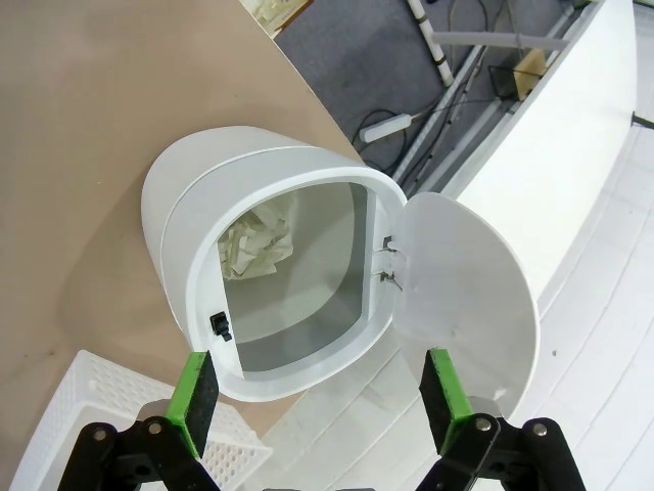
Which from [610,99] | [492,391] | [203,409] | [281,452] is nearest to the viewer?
[203,409]

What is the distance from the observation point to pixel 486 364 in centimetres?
14.1

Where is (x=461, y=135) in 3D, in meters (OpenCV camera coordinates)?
(0.716, -0.627, 1.848)

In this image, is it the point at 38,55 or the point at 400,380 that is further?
the point at 400,380

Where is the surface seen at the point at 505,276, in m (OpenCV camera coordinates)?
(0.065, 0.009, 0.126)

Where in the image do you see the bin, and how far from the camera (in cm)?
(185, 199), 16.5 cm

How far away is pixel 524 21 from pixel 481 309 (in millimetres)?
2473

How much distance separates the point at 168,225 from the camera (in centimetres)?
16.8

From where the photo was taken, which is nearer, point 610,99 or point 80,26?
point 80,26

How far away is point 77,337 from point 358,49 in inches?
54.06

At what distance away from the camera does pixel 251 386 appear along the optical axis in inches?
7.63

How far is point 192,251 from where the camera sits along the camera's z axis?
0.141m

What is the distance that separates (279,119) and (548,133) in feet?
1.724

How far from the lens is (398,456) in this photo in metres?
1.273

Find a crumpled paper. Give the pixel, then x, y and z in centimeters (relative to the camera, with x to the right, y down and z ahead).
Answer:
(255, 246), at (-5.6, -0.5, 28.1)

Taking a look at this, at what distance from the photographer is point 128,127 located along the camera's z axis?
0.702 ft

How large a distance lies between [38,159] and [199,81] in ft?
0.407

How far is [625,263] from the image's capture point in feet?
3.773

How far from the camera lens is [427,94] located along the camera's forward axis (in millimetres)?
1586
